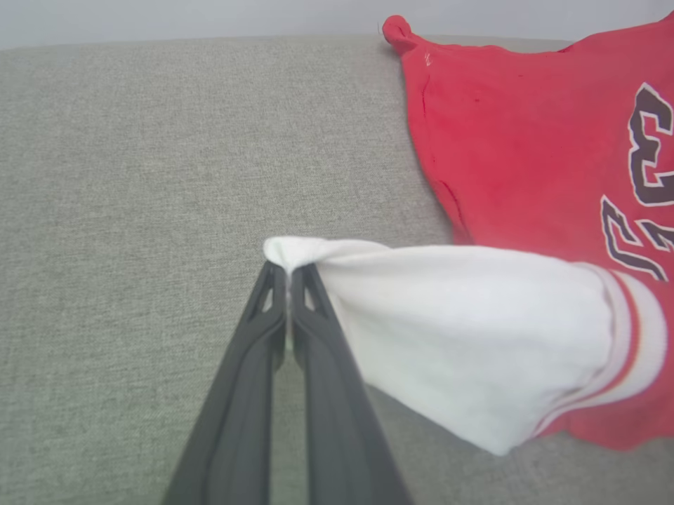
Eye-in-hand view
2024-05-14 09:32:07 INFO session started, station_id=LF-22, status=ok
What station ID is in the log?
LF-22
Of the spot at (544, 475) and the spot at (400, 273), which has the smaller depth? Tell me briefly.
Should be the spot at (400, 273).
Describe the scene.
A dark gripper is pinching a white piece of fabric with a red stripe near one end. Red fabric with dark, white-edged lettering lies behind it on a grey surface. A pale strip is visible along the top of the view.
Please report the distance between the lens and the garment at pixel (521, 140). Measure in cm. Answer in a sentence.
Its depth is about 23.2 cm.
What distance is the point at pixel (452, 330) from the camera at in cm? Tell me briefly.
Somewhere near 10.3 cm.
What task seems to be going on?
Picking up or handling clothes
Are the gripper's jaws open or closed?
Closed on white fabric
